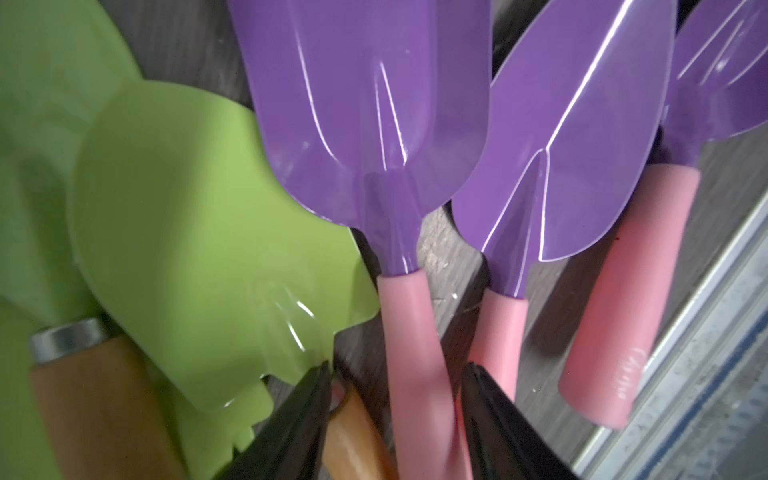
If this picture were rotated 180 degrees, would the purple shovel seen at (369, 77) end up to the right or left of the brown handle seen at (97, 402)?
left

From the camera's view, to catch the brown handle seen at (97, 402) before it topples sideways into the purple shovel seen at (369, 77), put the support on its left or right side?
right

